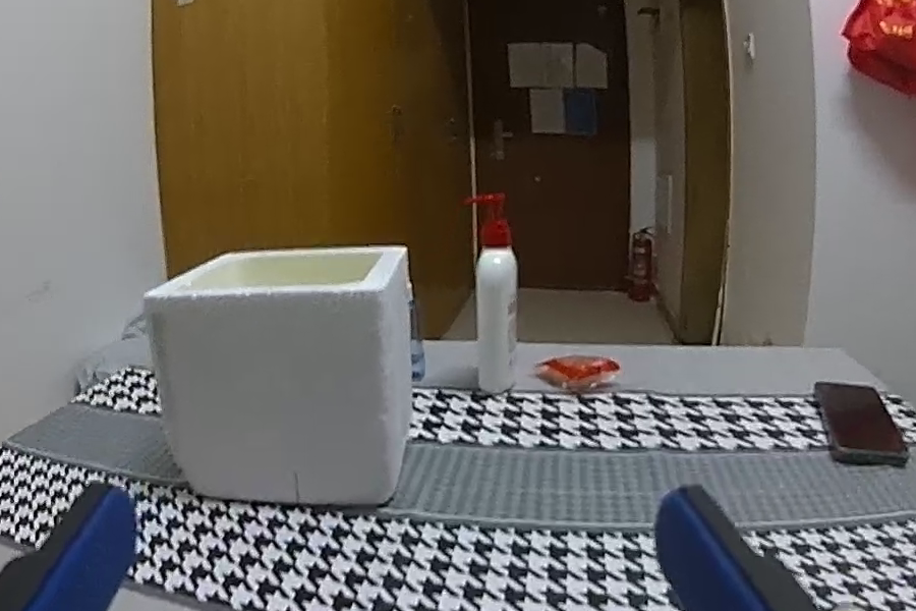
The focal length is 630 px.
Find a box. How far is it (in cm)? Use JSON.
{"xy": [282, 353], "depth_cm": 41.7}
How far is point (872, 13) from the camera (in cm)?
102.9
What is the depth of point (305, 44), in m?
1.616
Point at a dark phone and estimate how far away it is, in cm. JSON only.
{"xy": [864, 436], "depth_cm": 43.6}
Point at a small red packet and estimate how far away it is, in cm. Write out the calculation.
Position in the image: (571, 372)
Endpoints: (538, 373), (618, 373)
Size in the image = 618 − 538 = 80 px
True size ≈ 8.6 cm
Distance from the camera = focal length × true size ÷ size in the image = 630 × 8.6 ÷ 80 = 67.7 cm
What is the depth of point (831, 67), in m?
1.169
